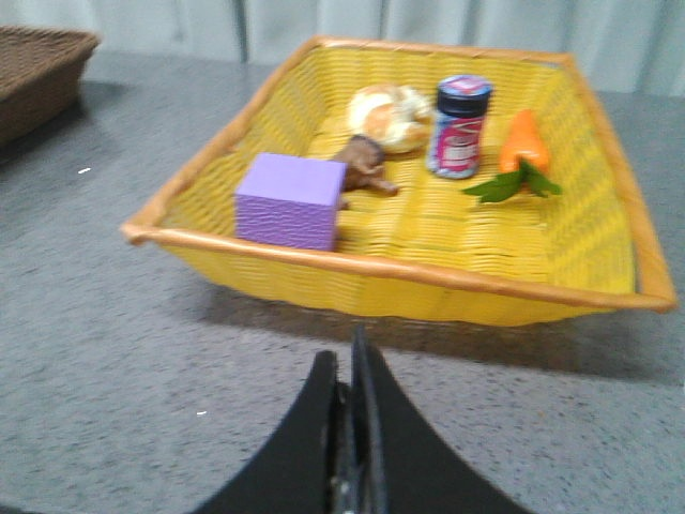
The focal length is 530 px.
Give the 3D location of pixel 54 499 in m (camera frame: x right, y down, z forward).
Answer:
(-0.129, 0.115, 0.240)

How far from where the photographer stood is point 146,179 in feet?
1.589

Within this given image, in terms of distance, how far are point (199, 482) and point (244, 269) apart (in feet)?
0.352

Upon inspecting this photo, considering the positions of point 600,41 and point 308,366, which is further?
point 600,41

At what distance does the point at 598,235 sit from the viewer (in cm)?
34.0

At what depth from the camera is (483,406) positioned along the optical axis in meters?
0.285

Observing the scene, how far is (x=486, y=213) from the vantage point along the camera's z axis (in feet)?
1.410

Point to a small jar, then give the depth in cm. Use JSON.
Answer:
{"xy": [460, 125], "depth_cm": 44.0}

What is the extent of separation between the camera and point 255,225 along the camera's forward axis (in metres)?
0.326

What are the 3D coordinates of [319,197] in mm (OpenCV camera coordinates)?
(-12, -28, 318)

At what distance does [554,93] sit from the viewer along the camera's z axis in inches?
20.33

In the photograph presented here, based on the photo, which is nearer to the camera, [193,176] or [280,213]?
[280,213]

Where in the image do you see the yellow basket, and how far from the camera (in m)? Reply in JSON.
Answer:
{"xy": [353, 269], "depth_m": 0.267}

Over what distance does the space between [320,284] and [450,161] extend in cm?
22.3

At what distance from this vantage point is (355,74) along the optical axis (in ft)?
1.899

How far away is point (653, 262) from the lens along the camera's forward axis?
28.2 cm

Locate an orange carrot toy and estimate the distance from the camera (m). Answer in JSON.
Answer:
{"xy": [523, 145], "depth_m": 0.445}

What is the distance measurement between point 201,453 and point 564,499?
0.172 m

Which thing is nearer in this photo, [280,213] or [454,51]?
[280,213]

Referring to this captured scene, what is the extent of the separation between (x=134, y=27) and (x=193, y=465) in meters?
0.694

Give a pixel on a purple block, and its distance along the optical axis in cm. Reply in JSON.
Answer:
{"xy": [290, 199], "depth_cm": 31.4}
